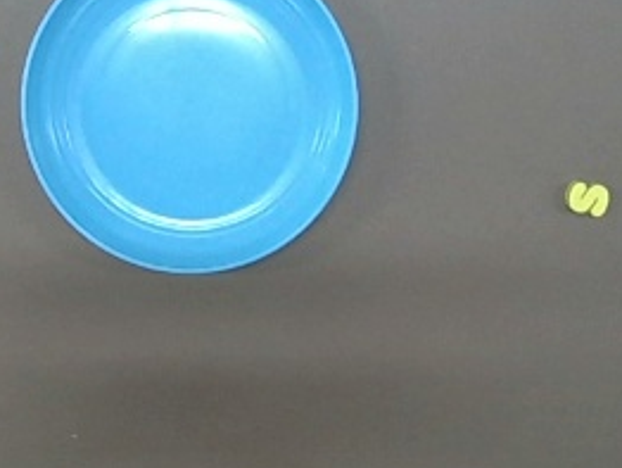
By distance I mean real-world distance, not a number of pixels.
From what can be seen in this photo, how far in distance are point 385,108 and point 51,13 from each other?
208mm

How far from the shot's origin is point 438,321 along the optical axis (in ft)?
1.94

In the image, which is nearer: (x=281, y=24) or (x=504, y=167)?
(x=281, y=24)

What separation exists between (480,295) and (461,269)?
0.068 feet

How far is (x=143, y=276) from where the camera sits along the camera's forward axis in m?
0.57

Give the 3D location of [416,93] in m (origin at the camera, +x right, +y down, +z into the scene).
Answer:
(0.063, -0.086, 0.564)

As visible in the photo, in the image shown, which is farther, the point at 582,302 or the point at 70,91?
the point at 582,302

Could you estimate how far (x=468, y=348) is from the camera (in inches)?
23.42

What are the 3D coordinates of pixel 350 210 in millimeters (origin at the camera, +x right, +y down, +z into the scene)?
(23, -15, 573)

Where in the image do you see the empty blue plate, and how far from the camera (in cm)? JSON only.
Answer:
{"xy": [191, 108], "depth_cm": 54.7}

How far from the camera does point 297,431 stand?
0.60 m

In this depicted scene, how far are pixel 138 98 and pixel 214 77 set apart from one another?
47mm

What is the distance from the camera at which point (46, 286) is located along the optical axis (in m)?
0.57

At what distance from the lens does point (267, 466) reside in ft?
1.97

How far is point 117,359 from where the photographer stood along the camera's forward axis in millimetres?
579

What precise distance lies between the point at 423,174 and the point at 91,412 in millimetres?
257

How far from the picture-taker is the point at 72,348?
57.6 centimetres
